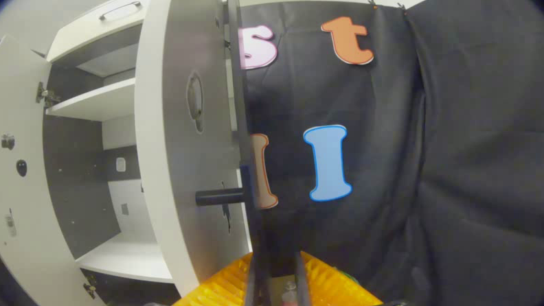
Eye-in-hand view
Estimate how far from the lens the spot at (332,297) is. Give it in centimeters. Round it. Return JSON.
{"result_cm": 8}
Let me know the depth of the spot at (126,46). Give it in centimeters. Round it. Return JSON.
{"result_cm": 41}
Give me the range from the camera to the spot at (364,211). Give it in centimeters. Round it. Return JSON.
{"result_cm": 71}
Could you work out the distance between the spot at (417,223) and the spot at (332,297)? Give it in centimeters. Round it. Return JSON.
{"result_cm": 82}
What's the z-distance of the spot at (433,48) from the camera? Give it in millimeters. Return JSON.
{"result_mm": 596}
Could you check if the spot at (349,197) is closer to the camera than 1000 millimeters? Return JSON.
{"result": true}
